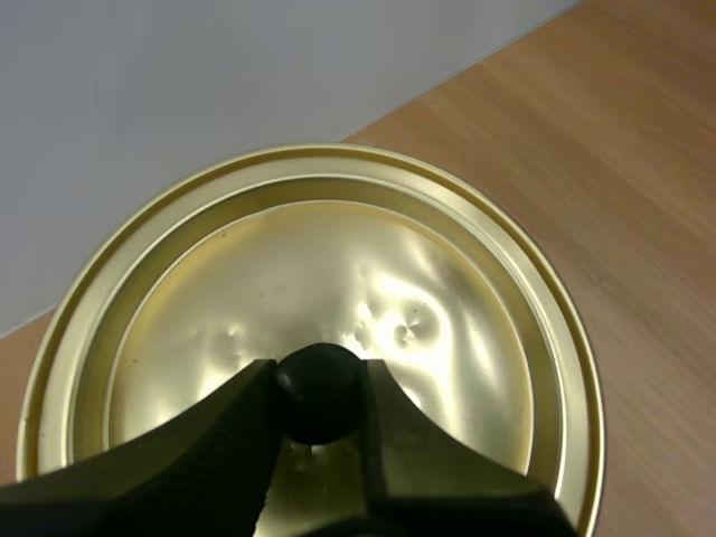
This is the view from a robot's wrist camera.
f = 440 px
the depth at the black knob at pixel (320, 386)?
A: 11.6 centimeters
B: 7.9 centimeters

A

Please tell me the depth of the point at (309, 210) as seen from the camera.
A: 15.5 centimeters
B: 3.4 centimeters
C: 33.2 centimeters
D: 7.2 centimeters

A

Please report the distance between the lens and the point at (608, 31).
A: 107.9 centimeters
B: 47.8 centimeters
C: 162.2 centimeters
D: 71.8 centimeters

B

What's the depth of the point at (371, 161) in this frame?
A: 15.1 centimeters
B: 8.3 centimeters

A

